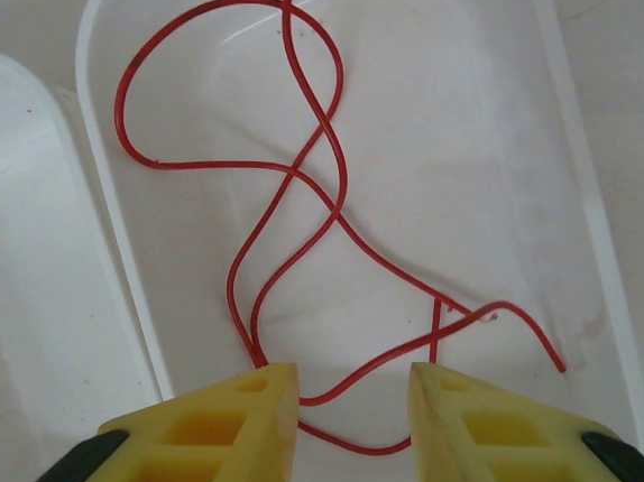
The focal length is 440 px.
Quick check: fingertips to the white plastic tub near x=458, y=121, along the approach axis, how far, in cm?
12.3

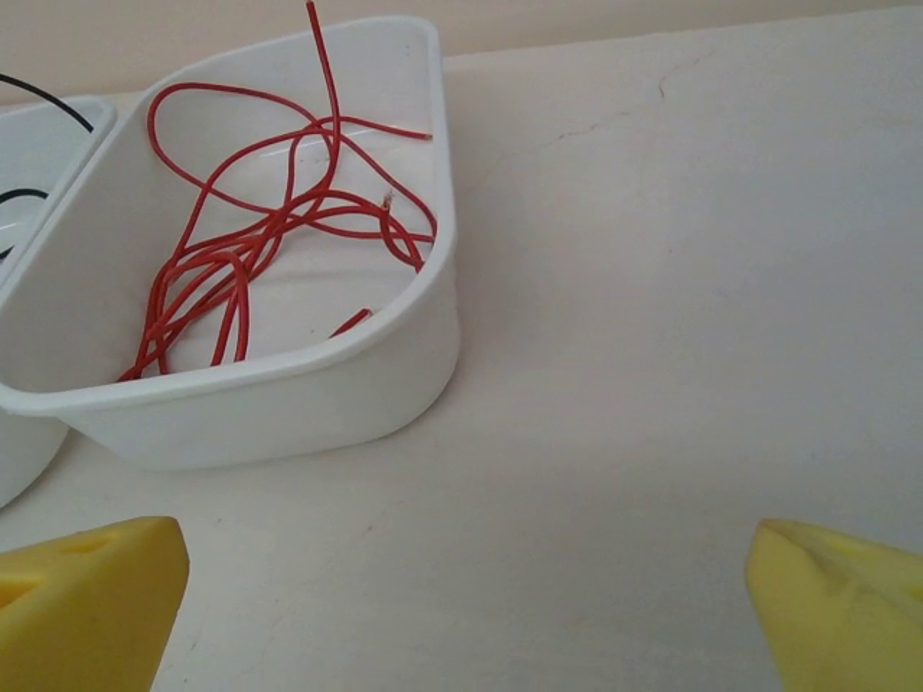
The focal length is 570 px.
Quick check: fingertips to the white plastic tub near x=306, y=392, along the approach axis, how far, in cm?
6.6

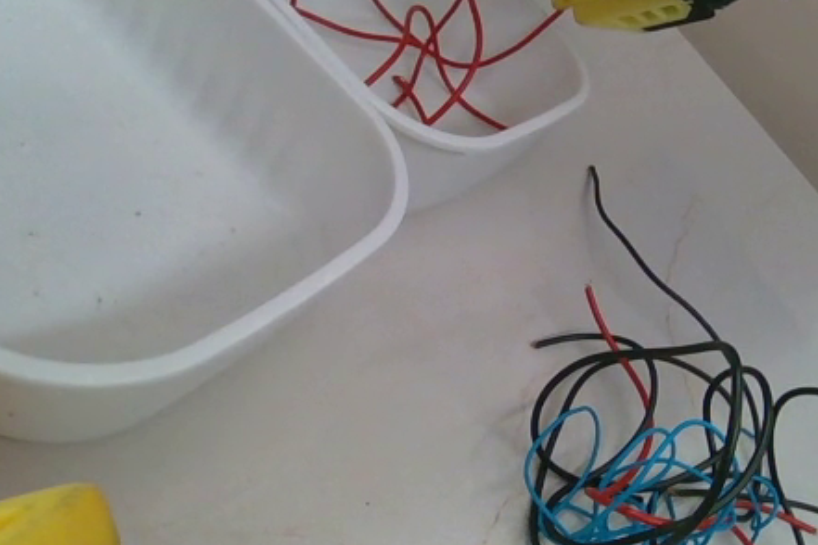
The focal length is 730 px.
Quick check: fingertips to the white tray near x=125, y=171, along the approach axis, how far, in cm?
19.4

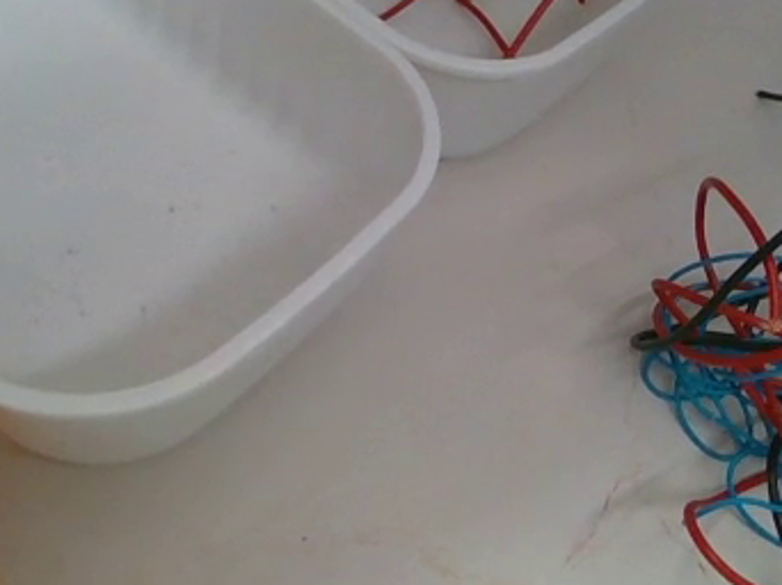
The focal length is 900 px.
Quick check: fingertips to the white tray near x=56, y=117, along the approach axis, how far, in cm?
23.9

